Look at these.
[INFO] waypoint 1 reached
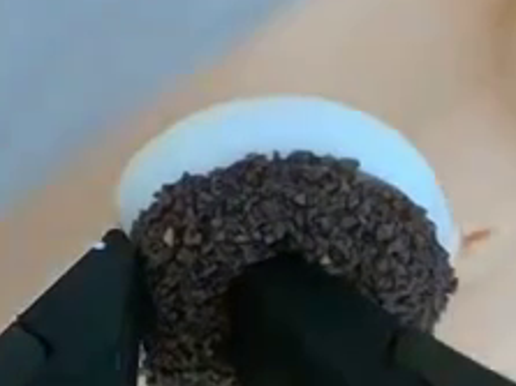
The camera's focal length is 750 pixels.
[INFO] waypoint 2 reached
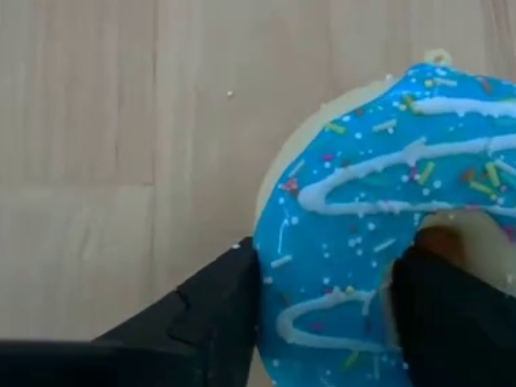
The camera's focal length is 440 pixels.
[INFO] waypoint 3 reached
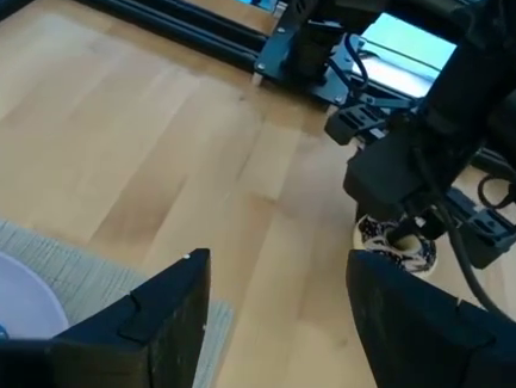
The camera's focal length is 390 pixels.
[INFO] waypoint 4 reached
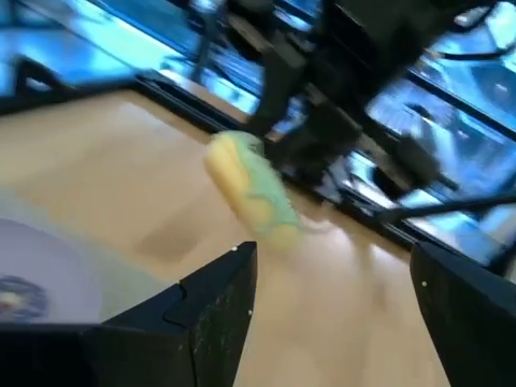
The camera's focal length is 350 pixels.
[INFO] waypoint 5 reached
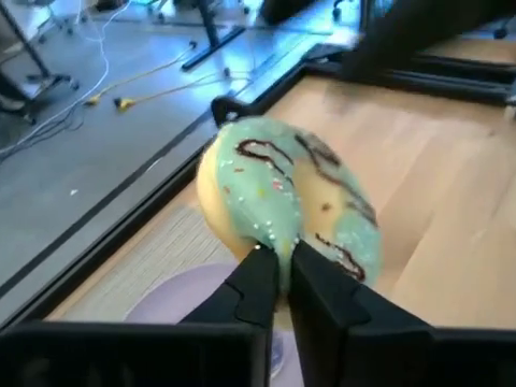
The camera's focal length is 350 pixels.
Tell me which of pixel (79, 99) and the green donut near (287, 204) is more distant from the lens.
Pixel (79, 99)
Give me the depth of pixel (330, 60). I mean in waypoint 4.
225 millimeters
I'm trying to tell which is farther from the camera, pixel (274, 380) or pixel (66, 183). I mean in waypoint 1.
Pixel (66, 183)
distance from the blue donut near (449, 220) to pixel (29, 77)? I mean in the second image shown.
107 millimeters
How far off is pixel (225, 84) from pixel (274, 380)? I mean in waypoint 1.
125 millimeters
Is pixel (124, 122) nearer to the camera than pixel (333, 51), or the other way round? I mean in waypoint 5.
Pixel (333, 51)
